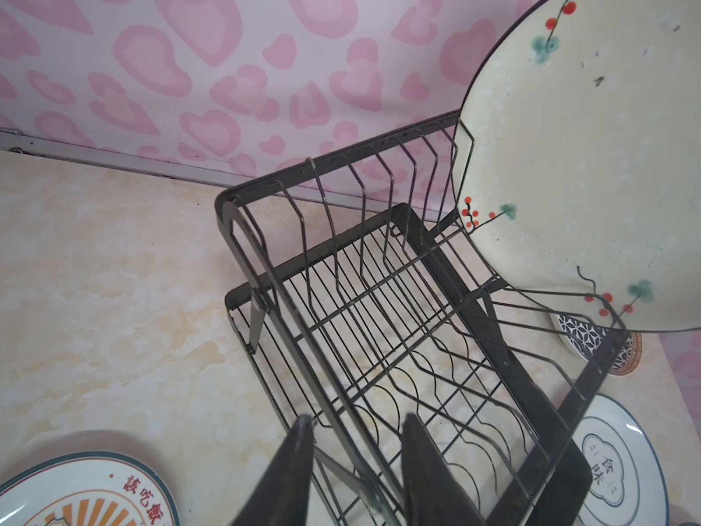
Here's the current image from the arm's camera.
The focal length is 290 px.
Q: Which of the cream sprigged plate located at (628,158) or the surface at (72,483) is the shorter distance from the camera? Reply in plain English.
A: That would be the cream sprigged plate located at (628,158).
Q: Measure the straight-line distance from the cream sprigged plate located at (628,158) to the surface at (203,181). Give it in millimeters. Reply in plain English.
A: ~457 mm
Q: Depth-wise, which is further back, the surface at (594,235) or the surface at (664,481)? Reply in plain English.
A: The surface at (664,481), by depth.
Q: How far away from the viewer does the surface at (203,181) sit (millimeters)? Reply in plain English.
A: Its depth is about 426 mm.
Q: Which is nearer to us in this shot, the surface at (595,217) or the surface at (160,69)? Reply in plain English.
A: The surface at (595,217) is the nearer one.
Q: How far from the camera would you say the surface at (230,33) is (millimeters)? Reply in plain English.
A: Estimated at 295 mm.
